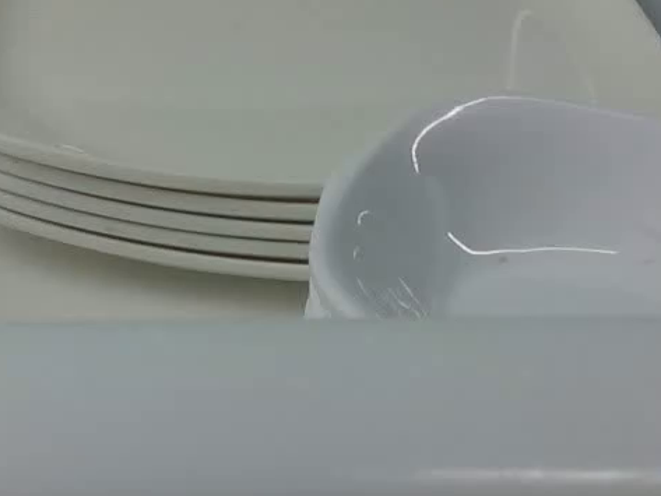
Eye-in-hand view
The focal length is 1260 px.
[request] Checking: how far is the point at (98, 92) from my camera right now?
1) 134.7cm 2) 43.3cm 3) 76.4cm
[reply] 2
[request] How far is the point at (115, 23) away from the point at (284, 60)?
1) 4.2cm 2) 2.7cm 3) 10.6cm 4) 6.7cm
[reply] 4
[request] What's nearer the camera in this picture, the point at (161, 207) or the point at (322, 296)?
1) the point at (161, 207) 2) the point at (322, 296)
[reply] 2
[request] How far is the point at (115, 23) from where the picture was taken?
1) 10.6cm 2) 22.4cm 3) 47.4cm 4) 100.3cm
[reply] 3
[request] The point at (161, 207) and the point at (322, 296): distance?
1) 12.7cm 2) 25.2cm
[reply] 1
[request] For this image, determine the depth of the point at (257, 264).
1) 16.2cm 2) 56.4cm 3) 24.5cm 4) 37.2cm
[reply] 4
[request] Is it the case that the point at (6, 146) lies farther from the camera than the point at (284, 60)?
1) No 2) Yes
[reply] 1
